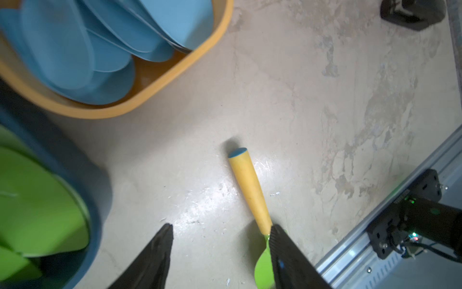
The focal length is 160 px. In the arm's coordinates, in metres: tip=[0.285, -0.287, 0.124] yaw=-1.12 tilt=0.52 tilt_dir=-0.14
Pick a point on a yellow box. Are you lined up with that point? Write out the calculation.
Yellow box: at (34, 89)
Spot straight below the gripper: (198, 181)
Error right in the picture ~ -0.103 m
Error up in the picture ~ 0.079 m
Picture right, in the arm's axes = (cos(yaw), sin(yaw)) = (cos(-1.12), sin(-1.12)) = (0.436, -0.900)
Picture up, in the arm's axes = (-sin(yaw), cos(yaw)) = (0.900, 0.436)
Move = error right * picture right + error up * picture up = -0.103 * (0.436, -0.900) + 0.079 * (0.900, 0.436) = (0.026, 0.127) m
New position = tip + move = (0.285, -0.287) + (0.026, 0.127) = (0.311, -0.160) m
Length of the move = sqrt(0.026**2 + 0.127**2) = 0.130 m
Lined up (within 0.02 m)? 0.130 >= 0.02, so no
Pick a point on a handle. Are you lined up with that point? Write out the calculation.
Handle: at (239, 160)
Spot straight below the gripper: (198, 181)
Error right in the picture ~ 0.044 m
Error up in the picture ~ 0.027 m
Picture right, in the arm's axes = (cos(yaw), sin(yaw)) = (cos(-1.12), sin(-1.12)) = (0.436, -0.900)
Picture up, in the arm's axes = (-sin(yaw), cos(yaw)) = (0.900, 0.436)
Move = error right * picture right + error up * picture up = 0.044 * (0.436, -0.900) + 0.027 * (0.900, 0.436) = (0.043, -0.028) m
New position = tip + move = (0.285, -0.287) + (0.043, -0.028) = (0.328, -0.315) m
Length of the move = sqrt(0.043**2 + (-0.028)**2) = 0.051 m
Lined up (within 0.02 m)? 0.051 >= 0.02, so no
